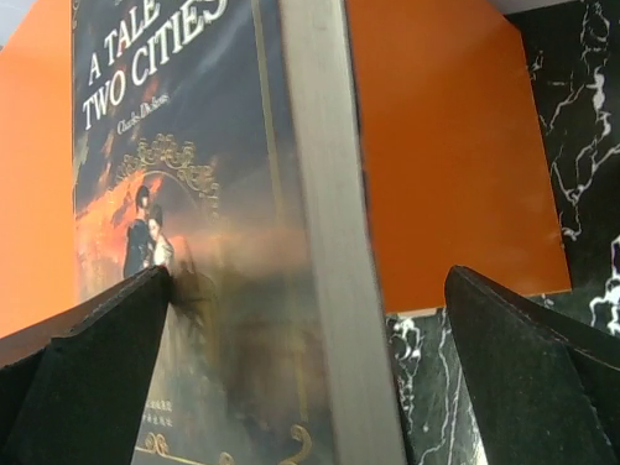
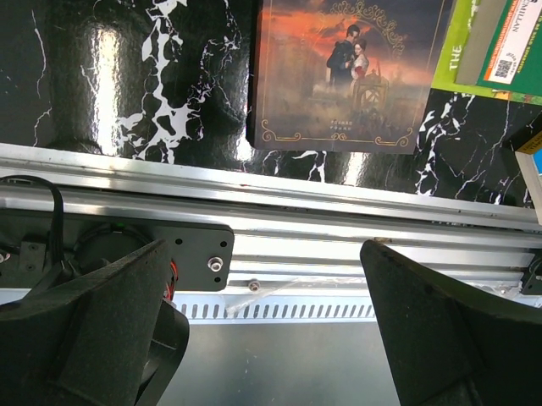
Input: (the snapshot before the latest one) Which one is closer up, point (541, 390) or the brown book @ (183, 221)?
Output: point (541, 390)
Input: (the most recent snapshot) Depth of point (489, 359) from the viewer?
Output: 0.065 metres
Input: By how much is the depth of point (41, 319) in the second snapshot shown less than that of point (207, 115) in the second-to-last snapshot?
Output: 0.075 metres
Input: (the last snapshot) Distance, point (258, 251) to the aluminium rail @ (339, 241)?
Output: 0.086 metres
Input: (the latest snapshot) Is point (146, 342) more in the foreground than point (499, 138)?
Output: yes
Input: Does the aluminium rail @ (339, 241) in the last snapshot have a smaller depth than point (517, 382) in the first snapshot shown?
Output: no
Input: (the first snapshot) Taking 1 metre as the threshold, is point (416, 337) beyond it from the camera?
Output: no
